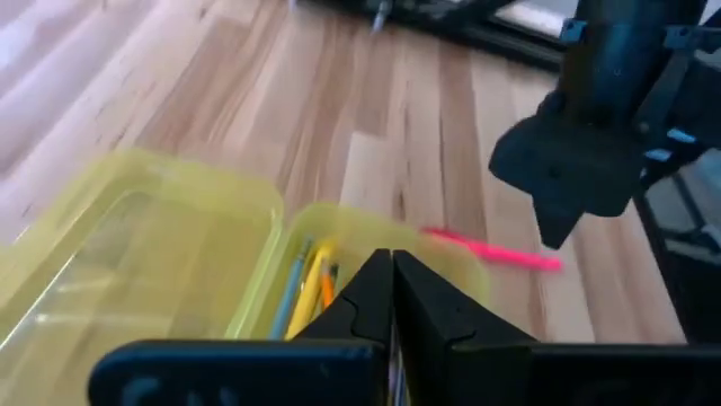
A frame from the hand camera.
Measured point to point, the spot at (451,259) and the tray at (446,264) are 7 millimetres apart.
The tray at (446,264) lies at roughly 293 millimetres from the camera.
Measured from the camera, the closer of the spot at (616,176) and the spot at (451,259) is the spot at (616,176).
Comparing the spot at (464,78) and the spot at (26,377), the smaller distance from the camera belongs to the spot at (26,377).
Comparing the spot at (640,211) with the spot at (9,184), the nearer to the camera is the spot at (9,184).
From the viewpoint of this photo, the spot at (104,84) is 302 millimetres away.
